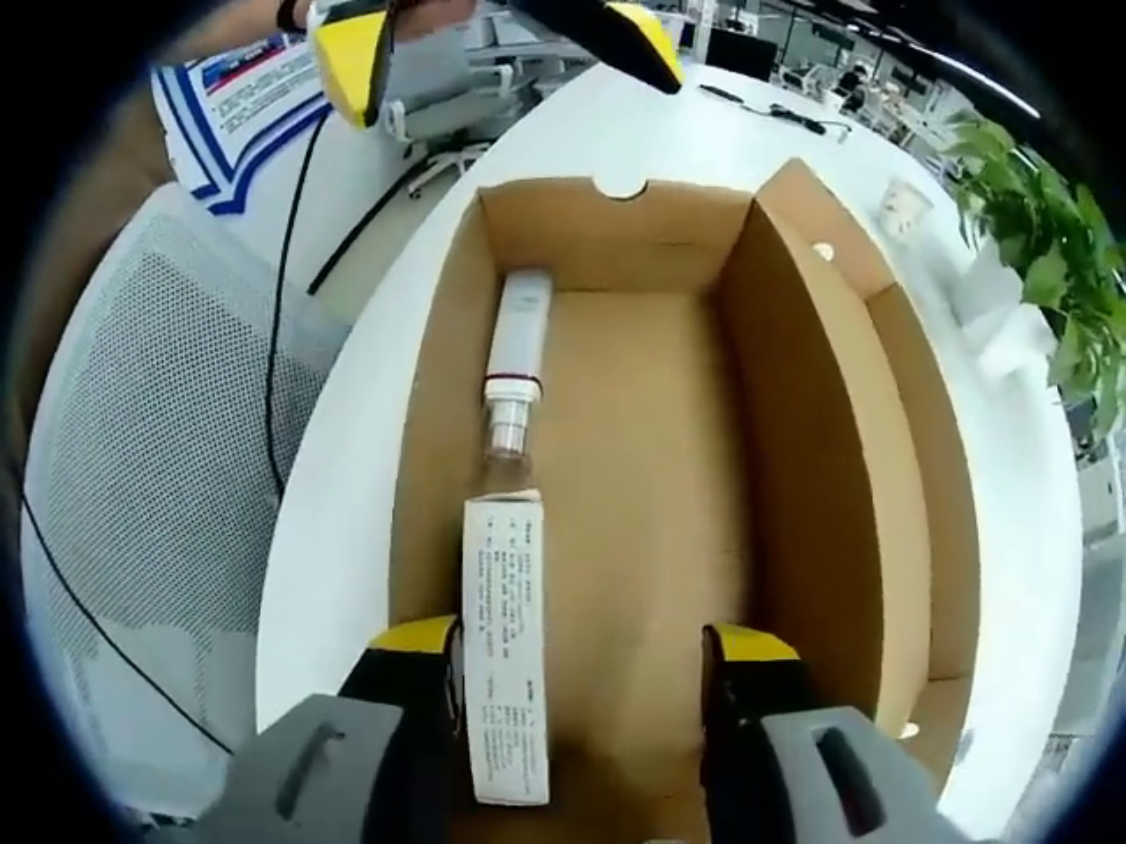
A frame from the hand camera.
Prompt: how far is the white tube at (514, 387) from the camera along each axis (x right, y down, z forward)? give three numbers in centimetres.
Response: (-3.2, -3.2, 17.8)

